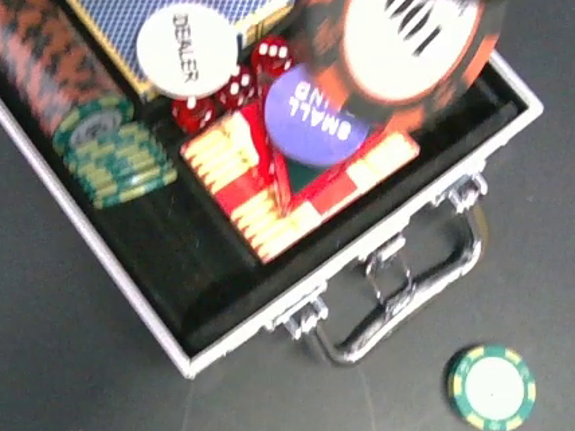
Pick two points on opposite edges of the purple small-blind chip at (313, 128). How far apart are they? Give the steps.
Real span ~ 4.6 cm
Endpoints: (270, 90), (347, 159)
Apparent span = sqrt((347 - 270)**2 + (159 - 90)**2) = 103 px
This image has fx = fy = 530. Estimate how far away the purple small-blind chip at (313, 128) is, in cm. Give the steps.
Depth = focal length * real span / apparent span = 530 * 4.6 / 103 = 23.7 cm
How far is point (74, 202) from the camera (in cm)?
23.5
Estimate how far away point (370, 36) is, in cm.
8.9
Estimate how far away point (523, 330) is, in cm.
25.6
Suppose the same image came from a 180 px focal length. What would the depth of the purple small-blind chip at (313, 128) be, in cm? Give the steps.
Depth = focal length * real span / apparent span = 180 * 4.6 / 103 = 8.0 cm
